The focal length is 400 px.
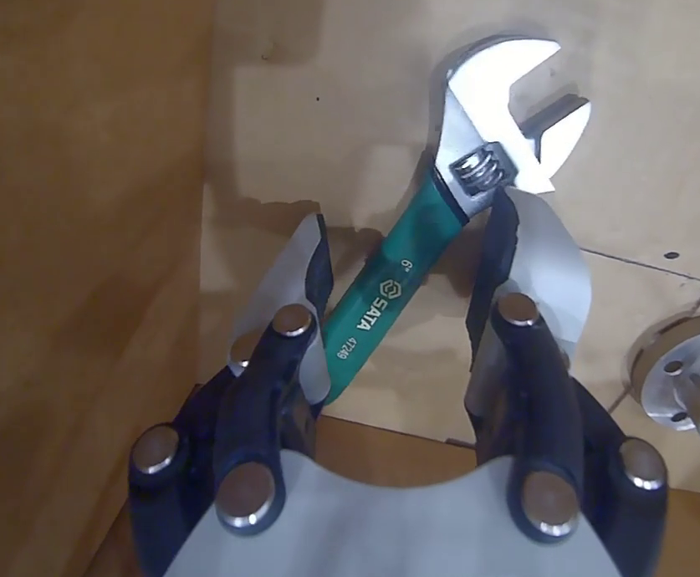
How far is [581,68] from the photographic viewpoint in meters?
0.091

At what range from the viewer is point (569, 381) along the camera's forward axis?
0.242 feet

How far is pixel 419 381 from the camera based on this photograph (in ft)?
0.558

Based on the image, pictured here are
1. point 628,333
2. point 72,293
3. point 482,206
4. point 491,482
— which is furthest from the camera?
point 628,333

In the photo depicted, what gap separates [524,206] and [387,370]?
0.092m

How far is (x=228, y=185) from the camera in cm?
13.2

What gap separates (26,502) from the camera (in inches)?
3.77

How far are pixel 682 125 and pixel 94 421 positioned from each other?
6.95 inches

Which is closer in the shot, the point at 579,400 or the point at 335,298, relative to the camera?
the point at 579,400

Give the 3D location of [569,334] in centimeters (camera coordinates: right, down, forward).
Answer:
(5.1, 1.2, 9.1)

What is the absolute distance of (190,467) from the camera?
77 mm

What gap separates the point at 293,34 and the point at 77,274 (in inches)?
3.01

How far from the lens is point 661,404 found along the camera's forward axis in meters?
0.147

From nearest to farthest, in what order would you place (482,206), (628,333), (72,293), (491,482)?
(491,482)
(72,293)
(482,206)
(628,333)

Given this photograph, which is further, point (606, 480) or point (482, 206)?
point (482, 206)

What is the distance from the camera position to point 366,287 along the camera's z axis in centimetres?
13.3

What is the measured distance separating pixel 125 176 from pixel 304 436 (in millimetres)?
68

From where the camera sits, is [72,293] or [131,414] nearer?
[72,293]

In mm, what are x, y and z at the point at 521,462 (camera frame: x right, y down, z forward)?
(26, 27, 63)

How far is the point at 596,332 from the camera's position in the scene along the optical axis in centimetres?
14.2

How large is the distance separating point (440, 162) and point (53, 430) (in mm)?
112

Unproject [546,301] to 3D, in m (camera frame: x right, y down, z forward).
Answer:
(0.046, 0.004, 0.092)

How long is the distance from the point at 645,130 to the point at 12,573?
0.186m
